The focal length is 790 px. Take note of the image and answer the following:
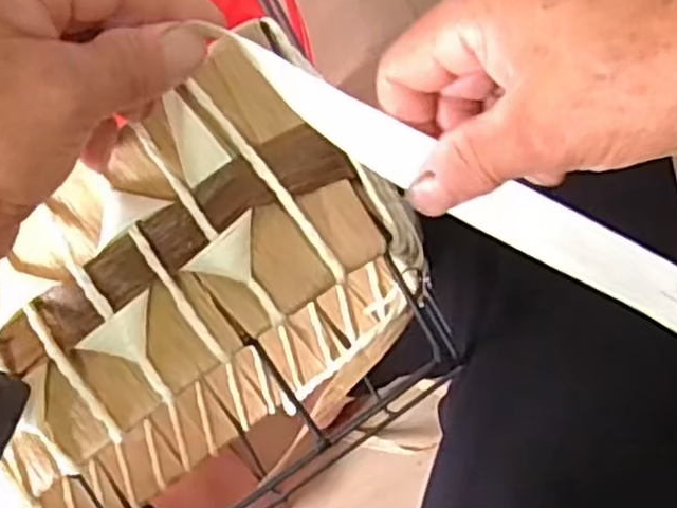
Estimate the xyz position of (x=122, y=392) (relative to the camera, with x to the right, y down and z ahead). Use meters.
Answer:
(-0.085, 0.054, 0.308)

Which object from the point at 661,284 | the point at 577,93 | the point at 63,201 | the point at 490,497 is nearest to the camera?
the point at 577,93

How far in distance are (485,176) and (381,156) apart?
0.135 ft

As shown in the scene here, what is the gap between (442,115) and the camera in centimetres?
27.5

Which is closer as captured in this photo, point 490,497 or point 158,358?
point 158,358

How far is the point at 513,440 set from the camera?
0.384 m

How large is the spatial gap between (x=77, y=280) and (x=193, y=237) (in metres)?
0.047

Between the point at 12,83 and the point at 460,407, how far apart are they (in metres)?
0.265

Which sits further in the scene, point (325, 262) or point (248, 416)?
point (248, 416)

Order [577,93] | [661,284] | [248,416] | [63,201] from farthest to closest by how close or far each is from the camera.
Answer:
1. [248,416]
2. [63,201]
3. [661,284]
4. [577,93]

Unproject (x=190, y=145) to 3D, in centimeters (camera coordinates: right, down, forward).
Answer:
(-5.6, -4.1, 30.0)

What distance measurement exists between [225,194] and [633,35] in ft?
0.508

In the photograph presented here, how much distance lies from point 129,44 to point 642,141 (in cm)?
15.8

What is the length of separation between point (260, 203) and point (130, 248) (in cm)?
5.4

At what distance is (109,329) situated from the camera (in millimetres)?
299

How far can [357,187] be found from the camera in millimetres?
303

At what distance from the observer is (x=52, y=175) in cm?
23.0

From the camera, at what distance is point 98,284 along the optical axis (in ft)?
0.988

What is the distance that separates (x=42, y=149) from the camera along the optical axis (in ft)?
0.734

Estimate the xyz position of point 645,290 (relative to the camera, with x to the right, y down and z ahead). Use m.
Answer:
(0.108, 0.013, 0.281)

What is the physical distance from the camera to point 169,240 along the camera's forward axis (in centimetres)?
30.2

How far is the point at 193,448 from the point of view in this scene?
1.675 feet

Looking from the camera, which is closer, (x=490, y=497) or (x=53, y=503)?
(x=490, y=497)
